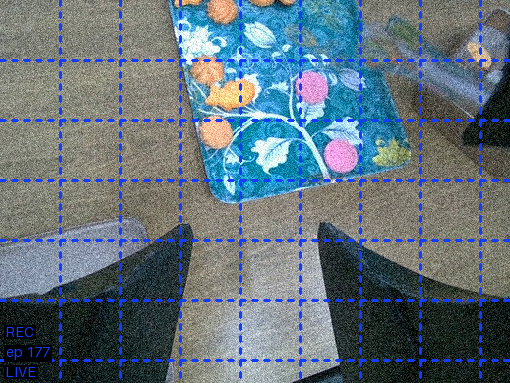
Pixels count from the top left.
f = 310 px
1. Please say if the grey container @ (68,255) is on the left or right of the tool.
left
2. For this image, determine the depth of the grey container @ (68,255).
about 31.6cm
